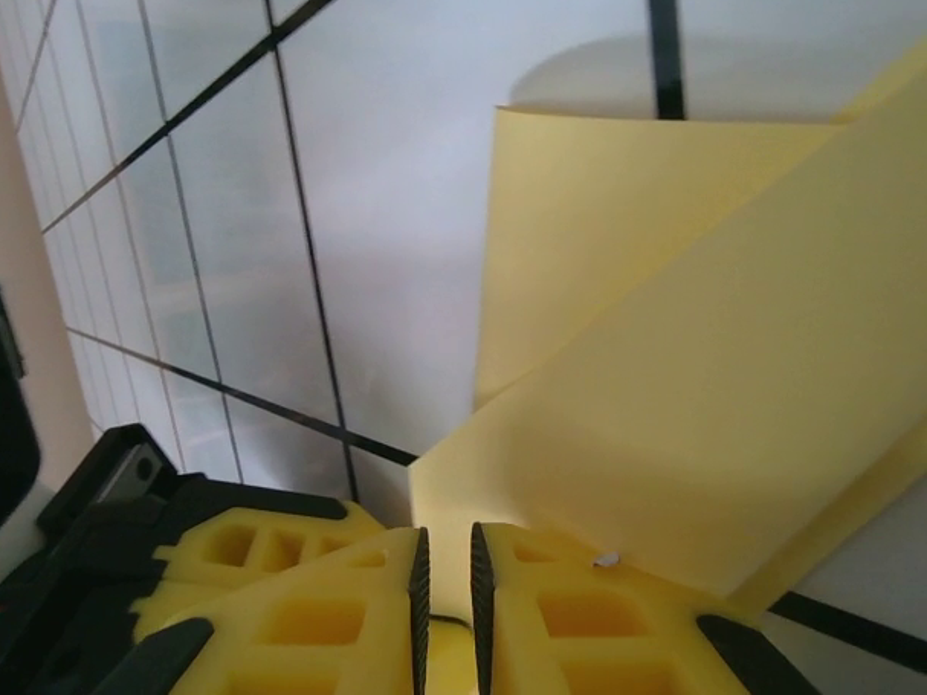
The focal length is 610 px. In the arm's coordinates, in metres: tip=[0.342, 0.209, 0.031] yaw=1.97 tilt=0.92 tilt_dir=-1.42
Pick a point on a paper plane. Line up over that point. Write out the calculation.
Paper plane: at (668, 374)
Spot straight below the gripper: (542, 511)
Offset right in the image ≈ 0.026 m
Offset up in the image ≈ 0.034 m
Image right, in the arm's axes = (cos(yaw), sin(yaw)) = (cos(1.97), sin(1.97)) = (-0.389, 0.921)
Image up, in the arm's axes = (-sin(yaw), cos(yaw)) = (-0.921, -0.389)
Move = offset right * image right + offset up * image up = 0.026 * (-0.389, 0.921) + 0.034 * (-0.921, -0.389) = (-0.041, 0.011) m
Goal = tip + move = (0.342, 0.209) + (-0.041, 0.011) = (0.301, 0.220) m
Distance to move = sqrt((-0.041)^2 + 0.011^2) = 0.042 m
Lined up to begin with (within 0.02 m)? 0.042 >= 0.02, so no
